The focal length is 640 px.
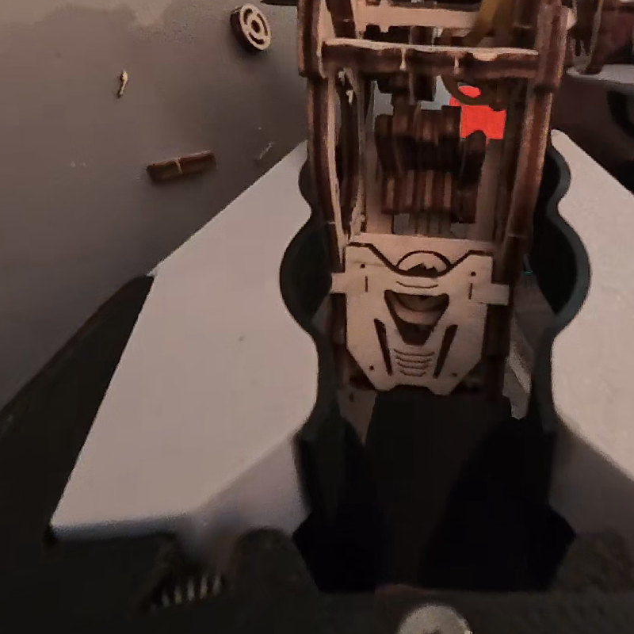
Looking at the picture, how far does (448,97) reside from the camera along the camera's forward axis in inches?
6.52

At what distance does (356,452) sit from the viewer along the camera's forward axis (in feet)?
0.668

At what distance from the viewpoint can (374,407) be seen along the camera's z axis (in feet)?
0.706

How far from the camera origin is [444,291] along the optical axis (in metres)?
0.118

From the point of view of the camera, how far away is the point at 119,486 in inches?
2.91

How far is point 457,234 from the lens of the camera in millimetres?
123

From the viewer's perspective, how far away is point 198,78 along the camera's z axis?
161mm

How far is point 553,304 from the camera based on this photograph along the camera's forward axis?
0.102m

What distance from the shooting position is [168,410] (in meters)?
0.080
